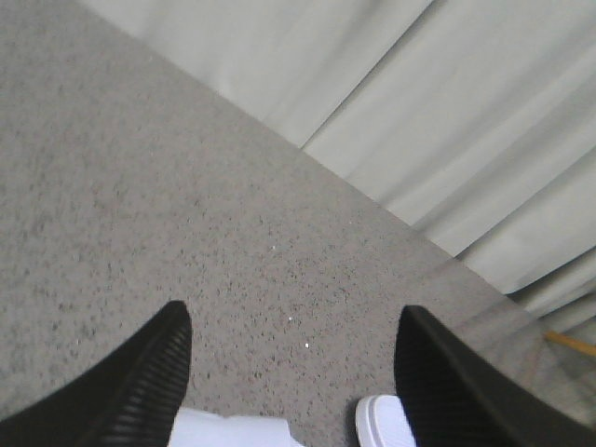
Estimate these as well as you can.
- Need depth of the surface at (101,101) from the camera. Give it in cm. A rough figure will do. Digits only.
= 41
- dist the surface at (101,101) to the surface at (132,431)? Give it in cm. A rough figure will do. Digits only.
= 39
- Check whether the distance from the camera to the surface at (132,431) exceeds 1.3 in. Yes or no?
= Yes
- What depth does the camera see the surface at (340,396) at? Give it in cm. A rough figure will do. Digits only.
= 39
